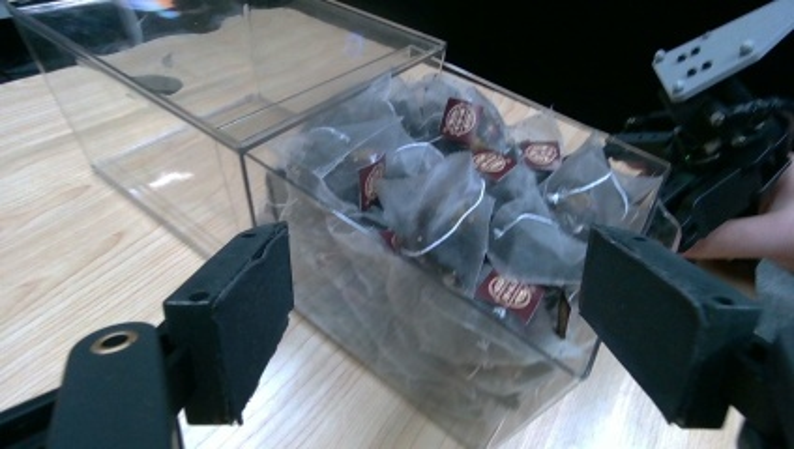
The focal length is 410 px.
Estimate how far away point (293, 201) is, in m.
0.165
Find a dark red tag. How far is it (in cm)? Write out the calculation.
Location: (514, 294)
Endpoints: (487, 279), (536, 306)
Apparent size = √((536 - 487)² + (306 - 279)²) = 56 px
Actual size ≈ 1.9 cm
Distance = focal length · actual size / apparent size = 410 · 1.9 / 56 = 13.9 cm
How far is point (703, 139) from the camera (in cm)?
23.9
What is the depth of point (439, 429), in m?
0.195
